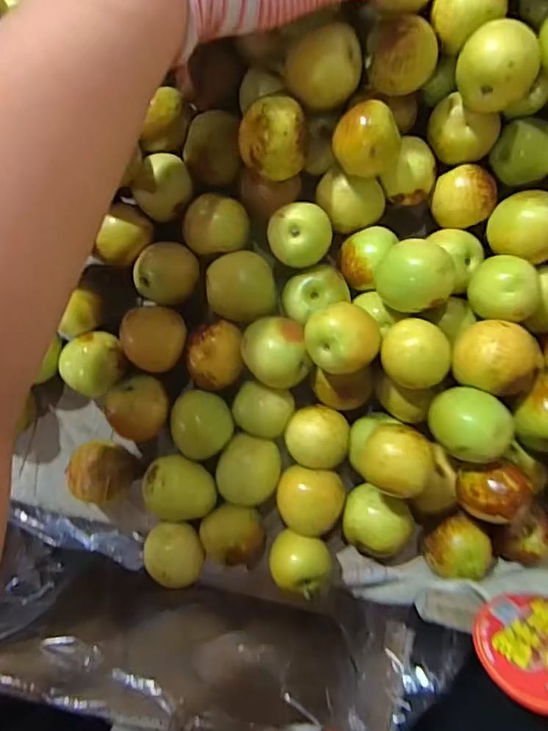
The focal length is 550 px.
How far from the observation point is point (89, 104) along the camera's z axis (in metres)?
0.213

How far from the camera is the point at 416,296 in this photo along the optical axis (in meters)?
0.303

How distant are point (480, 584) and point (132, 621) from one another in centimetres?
36.2

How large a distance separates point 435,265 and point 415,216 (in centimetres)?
7.8

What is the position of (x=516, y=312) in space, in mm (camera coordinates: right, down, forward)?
(132, -29, 298)

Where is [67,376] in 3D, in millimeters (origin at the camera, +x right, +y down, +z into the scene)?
(-130, 7, 343)

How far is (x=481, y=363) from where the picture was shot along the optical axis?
292mm

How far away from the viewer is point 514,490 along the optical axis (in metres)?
0.295

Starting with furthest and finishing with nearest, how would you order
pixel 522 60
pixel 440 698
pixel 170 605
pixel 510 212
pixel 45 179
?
pixel 170 605 > pixel 440 698 > pixel 510 212 > pixel 522 60 > pixel 45 179

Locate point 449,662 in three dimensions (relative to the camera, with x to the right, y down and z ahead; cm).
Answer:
(12.7, 21.4, 39.4)

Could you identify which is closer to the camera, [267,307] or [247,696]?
[267,307]

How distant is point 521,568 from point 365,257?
21.7 centimetres

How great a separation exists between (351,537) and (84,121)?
268mm

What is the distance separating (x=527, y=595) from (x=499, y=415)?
108 millimetres

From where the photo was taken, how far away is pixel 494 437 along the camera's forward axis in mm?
286

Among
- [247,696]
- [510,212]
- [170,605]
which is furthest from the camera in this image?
[170,605]

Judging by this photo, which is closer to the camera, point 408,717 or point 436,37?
point 436,37

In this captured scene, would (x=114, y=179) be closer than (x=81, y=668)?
Yes

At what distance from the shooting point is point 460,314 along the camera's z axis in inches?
12.90

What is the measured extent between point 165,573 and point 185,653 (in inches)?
8.85

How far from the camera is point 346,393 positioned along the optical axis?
0.339 metres

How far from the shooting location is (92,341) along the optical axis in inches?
13.39

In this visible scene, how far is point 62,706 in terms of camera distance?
40.7cm
